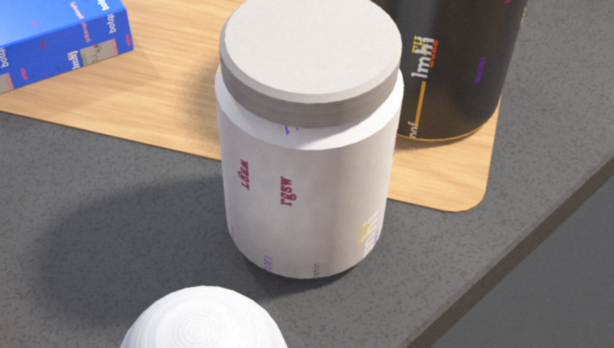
Input: Distance from camera to the point at 284,325 minus distance to the jar at 308,130: what is it?
1: 3.7 inches
2: 12.4 inches
3: 2.0 inches
4: 6.7 inches
Output: 3: 2.0 inches
Input: Between the jar at 308,130 and the point at 553,10, what's the distance?
1: 2.3 inches
2: 4.7 inches
3: 9.6 inches
Output: 3: 9.6 inches
Input: What depth would a depth sensor at the camera report for the point at 497,36?
1: 4.0 inches
2: 7.1 inches
3: 12.5 inches
Output: 3: 12.5 inches
Input: Distance of the point at 279,134 from the lens?
1: 3.2 inches
2: 5.6 inches
3: 9.8 inches
Output: 3: 9.8 inches
Input: Please tell me the depth of the point at 166,321 as seen from the camera.
1: 14.5 inches
2: 9.3 inches
3: 6.0 inches
Output: 2: 9.3 inches
Input: Depth comparison between the point at 177,288 and the point at 553,10: which is farther?
1: the point at 177,288
2: the point at 553,10
Output: 2: the point at 553,10
Input: Report the point-to-point distance between the point at 177,288 and the point at 284,325.
1: 2.6 inches
2: 1.8 inches
Output: 2: 1.8 inches
